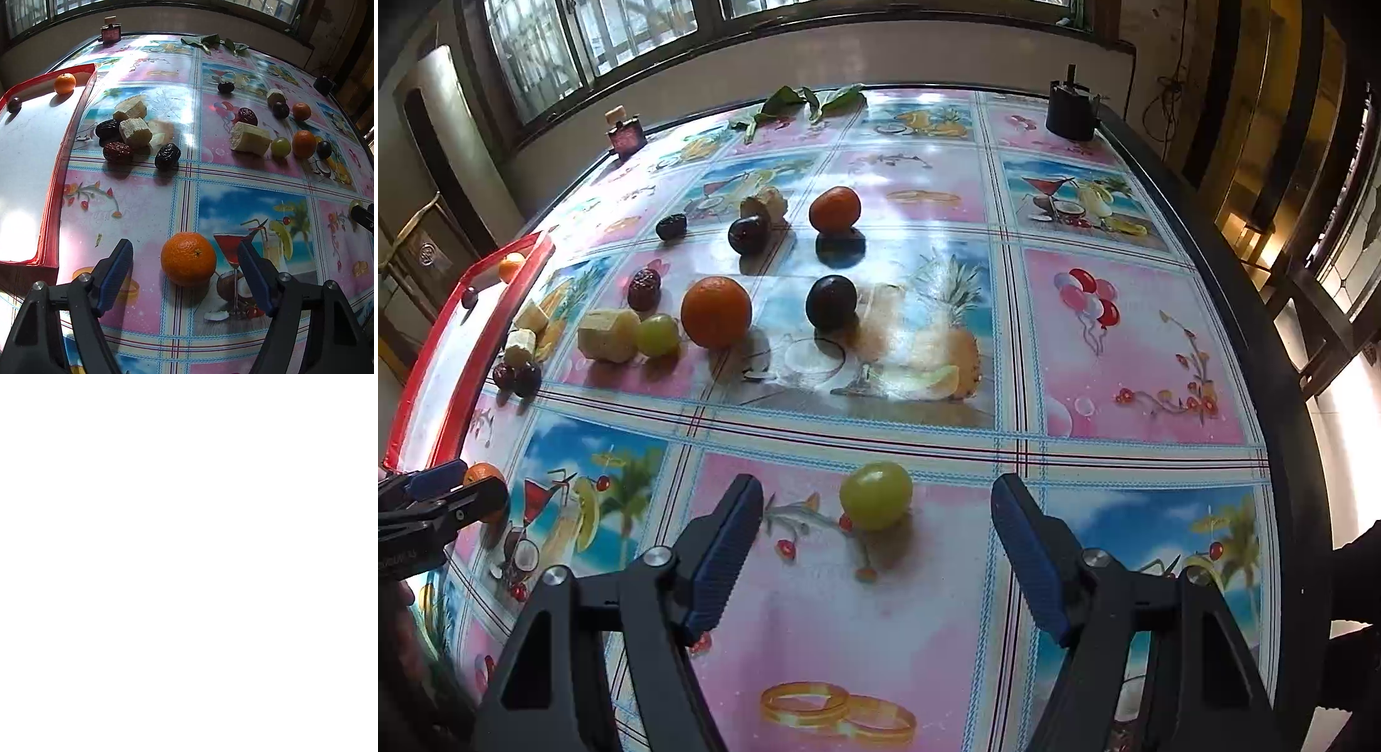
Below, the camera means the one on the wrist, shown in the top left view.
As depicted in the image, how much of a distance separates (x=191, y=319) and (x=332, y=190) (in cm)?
22.9

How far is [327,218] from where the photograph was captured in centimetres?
15.9

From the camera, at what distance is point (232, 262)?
12.7 centimetres

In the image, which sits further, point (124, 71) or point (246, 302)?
point (124, 71)

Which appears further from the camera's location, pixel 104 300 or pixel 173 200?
pixel 173 200

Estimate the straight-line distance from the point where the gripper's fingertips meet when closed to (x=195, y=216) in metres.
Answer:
0.023

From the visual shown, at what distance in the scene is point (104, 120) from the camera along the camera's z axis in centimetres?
18.5

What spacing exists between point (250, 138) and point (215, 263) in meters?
0.122

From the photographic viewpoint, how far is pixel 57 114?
0.588 feet

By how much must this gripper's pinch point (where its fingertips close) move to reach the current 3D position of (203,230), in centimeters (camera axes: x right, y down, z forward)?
(1.5, -0.6, 0.9)

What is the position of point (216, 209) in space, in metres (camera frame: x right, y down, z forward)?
(0.025, 0.019, 0.148)

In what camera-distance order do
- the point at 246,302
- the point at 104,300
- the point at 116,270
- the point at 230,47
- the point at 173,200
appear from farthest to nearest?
the point at 230,47
the point at 173,200
the point at 246,302
the point at 116,270
the point at 104,300

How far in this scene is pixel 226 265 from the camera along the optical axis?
0.410 feet

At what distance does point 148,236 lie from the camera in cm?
13.0

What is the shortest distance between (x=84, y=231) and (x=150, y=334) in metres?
0.095

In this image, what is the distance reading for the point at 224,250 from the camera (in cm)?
13.2

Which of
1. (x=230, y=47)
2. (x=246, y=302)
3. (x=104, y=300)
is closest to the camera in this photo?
(x=104, y=300)

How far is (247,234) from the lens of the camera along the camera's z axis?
5.52 inches

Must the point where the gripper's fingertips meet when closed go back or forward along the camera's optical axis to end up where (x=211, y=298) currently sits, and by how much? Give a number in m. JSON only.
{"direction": "back", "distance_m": 0.020}

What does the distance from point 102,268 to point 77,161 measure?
12.2cm

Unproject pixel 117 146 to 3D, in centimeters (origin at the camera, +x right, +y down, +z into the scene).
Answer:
(-6.1, -3.6, 14.5)

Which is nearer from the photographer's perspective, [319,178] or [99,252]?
[99,252]

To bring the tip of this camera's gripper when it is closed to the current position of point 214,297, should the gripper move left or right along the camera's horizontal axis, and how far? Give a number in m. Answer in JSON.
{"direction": "right", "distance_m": 0.022}

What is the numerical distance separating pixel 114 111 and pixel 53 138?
83 mm

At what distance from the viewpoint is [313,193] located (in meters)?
0.172

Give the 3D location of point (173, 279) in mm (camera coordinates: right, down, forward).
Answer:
(-8, 57, 99)

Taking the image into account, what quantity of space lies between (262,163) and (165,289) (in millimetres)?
155
